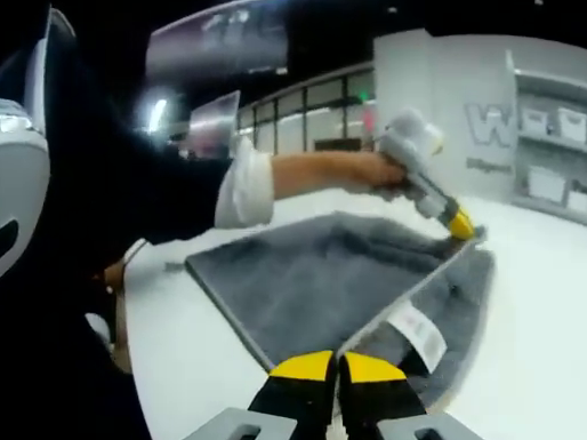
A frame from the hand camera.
Q1. Depth of point 528,229 from the viewer?
A. 44 cm B. 72 cm
A1. A

Q2. What's the distance from my viewpoint to point 232,77?
A. 71 cm B. 34 cm
A2. A

Q3. I want to know how far the towel at 315,289 is from the camera.
A. 76 cm B. 43 cm C. 24 cm
A3. C

